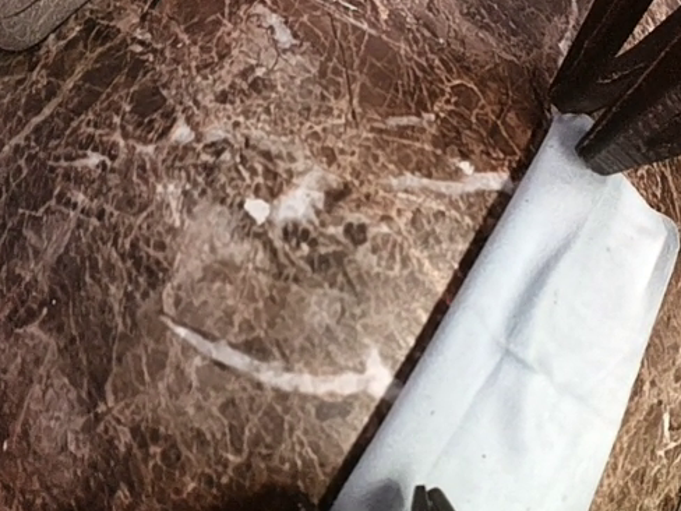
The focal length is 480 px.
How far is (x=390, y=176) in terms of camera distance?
114 mm

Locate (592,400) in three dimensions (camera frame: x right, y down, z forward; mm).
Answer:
(72, 41, 120)

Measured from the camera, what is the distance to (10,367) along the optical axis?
8.3cm

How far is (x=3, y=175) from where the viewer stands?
0.088m

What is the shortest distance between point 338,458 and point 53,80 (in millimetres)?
109

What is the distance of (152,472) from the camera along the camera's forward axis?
88mm

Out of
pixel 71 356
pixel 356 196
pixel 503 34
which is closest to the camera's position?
pixel 71 356

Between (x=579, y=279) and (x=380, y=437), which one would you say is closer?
(x=380, y=437)

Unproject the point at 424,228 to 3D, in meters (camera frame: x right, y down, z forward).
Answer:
(0.020, -0.007, 0.114)

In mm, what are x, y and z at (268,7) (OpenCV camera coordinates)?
(-19, -64, 112)

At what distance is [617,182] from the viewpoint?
0.441 feet

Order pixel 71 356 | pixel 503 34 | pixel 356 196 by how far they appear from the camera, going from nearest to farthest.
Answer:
pixel 71 356
pixel 356 196
pixel 503 34

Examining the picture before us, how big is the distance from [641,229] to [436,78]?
8.3 centimetres

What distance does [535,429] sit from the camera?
112mm

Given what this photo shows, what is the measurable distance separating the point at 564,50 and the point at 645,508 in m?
0.160

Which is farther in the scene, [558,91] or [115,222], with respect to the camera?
[558,91]

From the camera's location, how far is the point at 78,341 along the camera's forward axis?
0.289 ft

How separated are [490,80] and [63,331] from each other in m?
0.128

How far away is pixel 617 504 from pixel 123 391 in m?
0.145

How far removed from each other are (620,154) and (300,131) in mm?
85

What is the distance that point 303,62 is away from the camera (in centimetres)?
11.2

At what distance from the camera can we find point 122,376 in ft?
0.294

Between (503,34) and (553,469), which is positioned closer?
(553,469)
